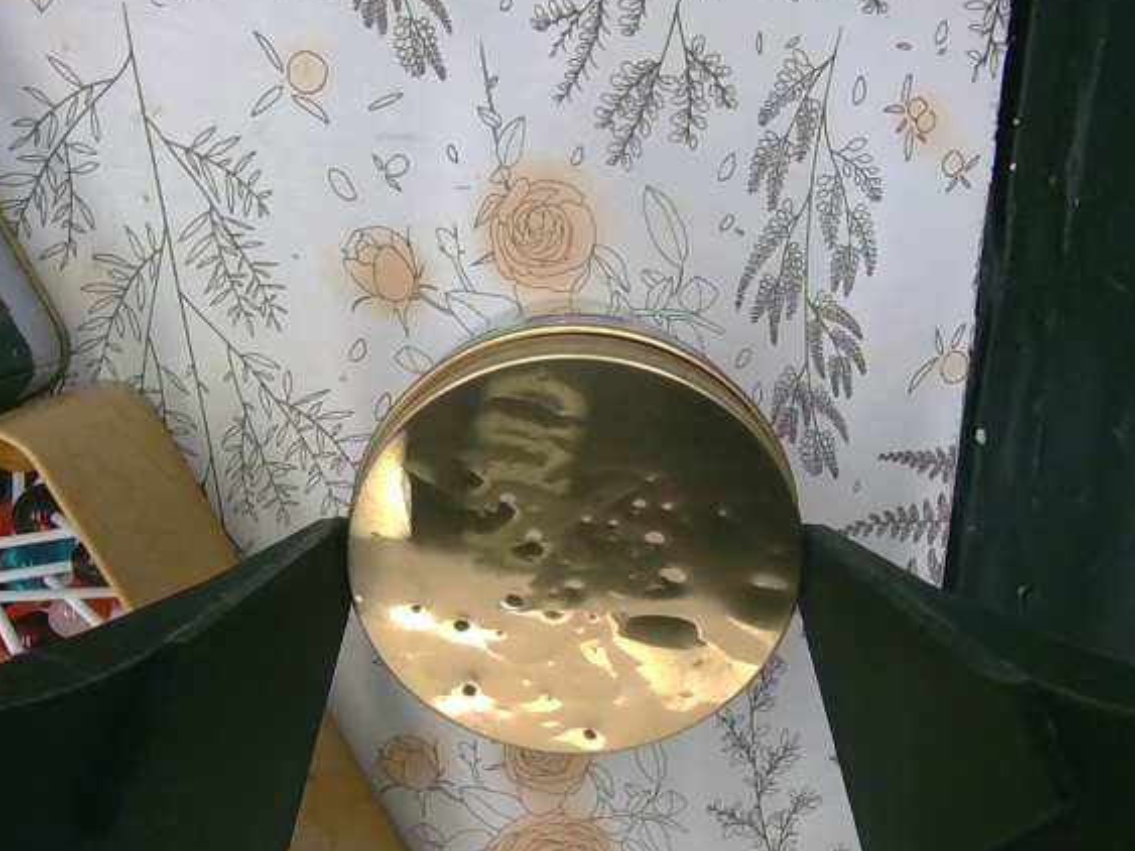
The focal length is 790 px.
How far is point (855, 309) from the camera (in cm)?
20.5
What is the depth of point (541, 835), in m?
0.24
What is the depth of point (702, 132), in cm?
19.2
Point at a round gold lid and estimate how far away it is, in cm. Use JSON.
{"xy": [577, 513], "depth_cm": 13.5}
